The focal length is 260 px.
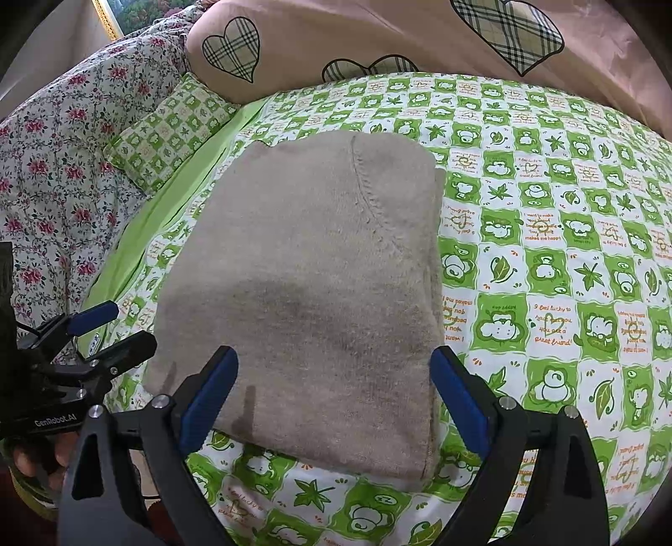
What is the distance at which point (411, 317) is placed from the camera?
129 mm

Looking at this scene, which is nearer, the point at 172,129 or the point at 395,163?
the point at 395,163

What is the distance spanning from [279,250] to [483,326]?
0.15 m

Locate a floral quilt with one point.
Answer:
(54,176)

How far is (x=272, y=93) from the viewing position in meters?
0.53

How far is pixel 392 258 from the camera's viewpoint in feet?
0.49

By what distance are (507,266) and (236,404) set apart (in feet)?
0.73

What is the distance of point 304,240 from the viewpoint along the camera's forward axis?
0.567 ft

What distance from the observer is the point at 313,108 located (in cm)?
41.7

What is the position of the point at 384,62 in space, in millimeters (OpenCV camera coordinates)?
(101, -423, 375)

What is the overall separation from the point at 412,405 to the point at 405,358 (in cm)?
2.6

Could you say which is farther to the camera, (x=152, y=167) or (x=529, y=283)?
(x=152, y=167)

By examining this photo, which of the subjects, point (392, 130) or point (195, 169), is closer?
point (392, 130)

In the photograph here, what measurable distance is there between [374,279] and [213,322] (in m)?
0.11

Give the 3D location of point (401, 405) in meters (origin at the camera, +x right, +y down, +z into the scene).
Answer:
(0.035, 0.066, 0.118)

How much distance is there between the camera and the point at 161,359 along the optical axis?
16.8 cm

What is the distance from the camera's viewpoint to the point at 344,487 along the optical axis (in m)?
0.13

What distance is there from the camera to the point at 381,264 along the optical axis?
0.15 meters
